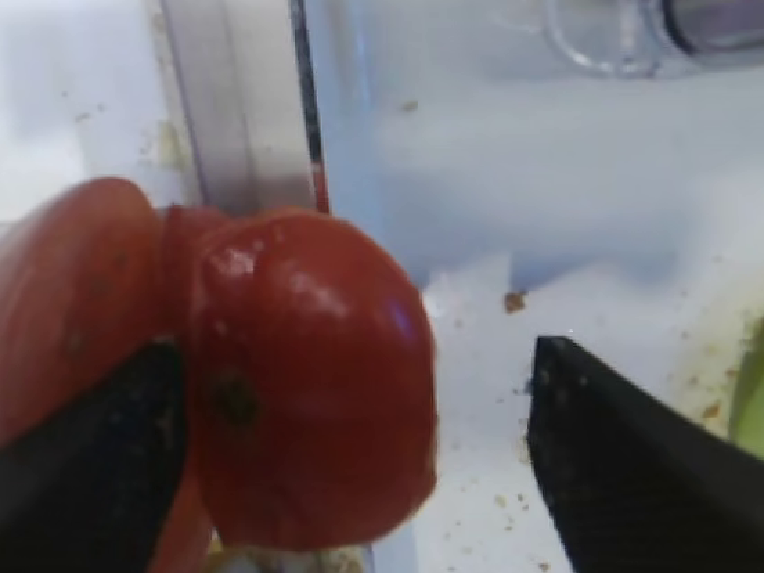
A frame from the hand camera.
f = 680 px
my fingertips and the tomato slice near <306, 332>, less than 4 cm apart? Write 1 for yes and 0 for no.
1
